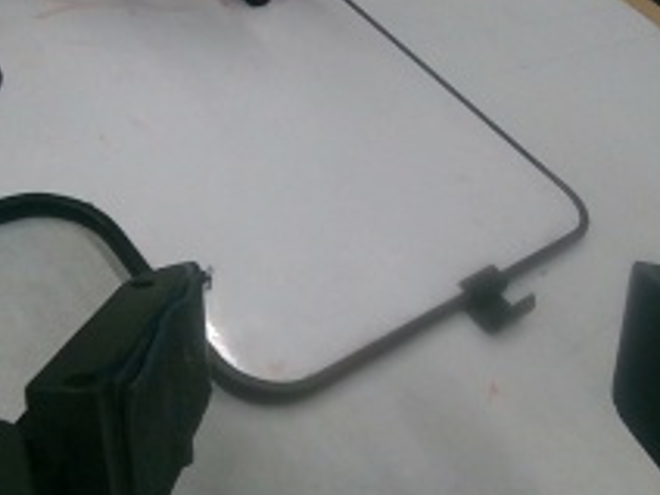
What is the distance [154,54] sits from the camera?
23.7 cm

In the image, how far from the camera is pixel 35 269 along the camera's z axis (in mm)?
167

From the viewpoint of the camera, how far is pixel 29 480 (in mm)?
63

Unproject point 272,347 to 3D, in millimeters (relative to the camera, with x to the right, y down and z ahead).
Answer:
(-14, 25, 165)

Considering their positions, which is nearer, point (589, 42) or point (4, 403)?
point (4, 403)

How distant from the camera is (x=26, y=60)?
0.215 metres

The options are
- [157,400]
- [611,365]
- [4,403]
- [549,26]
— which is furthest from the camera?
[549,26]

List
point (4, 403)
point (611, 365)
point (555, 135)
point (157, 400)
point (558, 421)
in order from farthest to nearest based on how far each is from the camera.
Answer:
point (555, 135) > point (611, 365) > point (558, 421) > point (4, 403) > point (157, 400)

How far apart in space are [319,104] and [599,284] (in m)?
0.116

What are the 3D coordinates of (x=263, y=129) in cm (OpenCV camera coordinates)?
(-2.1, -3.8, 22.5)

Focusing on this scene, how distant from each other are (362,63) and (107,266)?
144mm

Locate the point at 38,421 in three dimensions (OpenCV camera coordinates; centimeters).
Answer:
(-3.0, 1.8, 7.0)

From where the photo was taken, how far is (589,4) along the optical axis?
0.410 m

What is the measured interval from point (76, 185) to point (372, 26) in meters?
0.162

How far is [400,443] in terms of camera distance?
0.161 m

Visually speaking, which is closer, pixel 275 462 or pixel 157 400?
pixel 157 400

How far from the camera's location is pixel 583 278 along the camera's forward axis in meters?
0.225

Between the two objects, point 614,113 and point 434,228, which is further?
point 614,113

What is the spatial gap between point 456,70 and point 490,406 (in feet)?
0.571

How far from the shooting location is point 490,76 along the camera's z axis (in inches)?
12.04

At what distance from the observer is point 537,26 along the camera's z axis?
36.2cm

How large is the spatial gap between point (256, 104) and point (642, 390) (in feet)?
0.559
